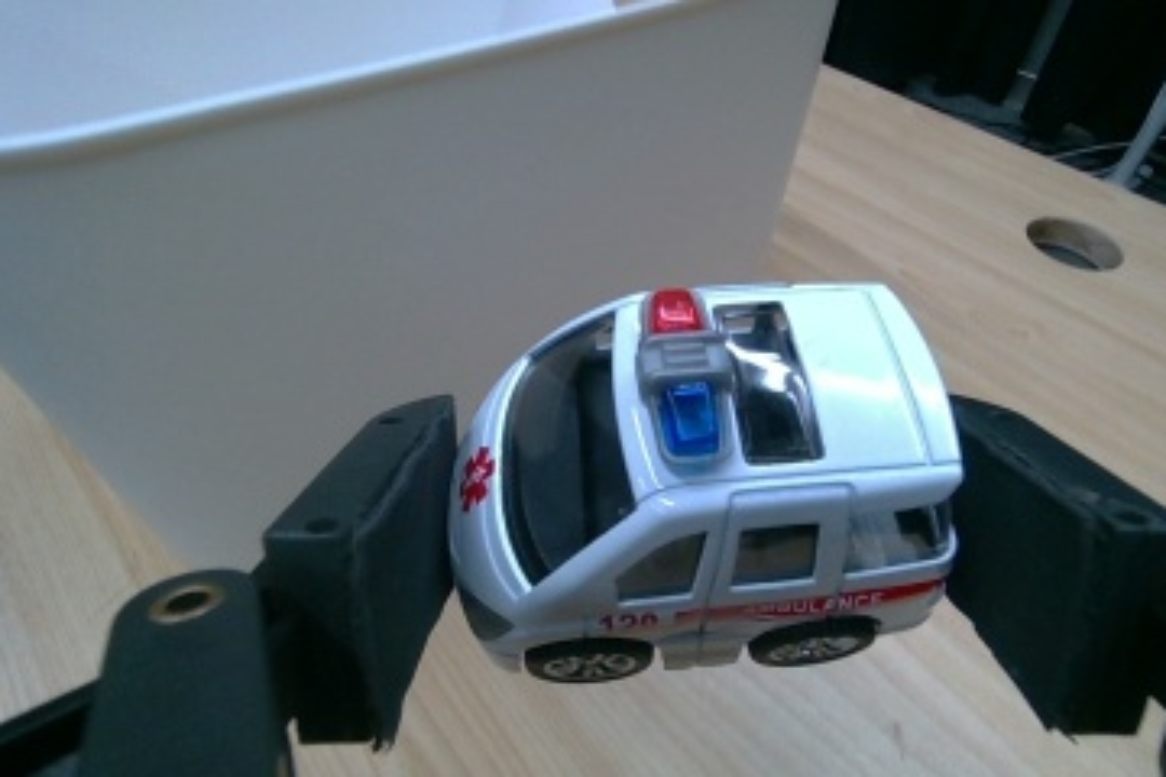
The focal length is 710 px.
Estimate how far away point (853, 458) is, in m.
0.076
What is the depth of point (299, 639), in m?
0.065
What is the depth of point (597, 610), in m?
0.079
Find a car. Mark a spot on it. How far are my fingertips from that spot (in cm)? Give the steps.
Where the fingertips would meet: at (685, 429), depth ≈ 11.2 cm
Car: at (710, 458), depth ≈ 7.5 cm
Forward = object depth − fingertip depth = 7.5 − 11.2 = -3.7 cm
Right of the fingertips ≈ 0.0 cm
Down from the fingertips ≈ 0.1 cm
Straight-line distance = √(forward² + right² + down²) = √((-3.7)² + 0.0² + 0.1²) = 3.7 cm
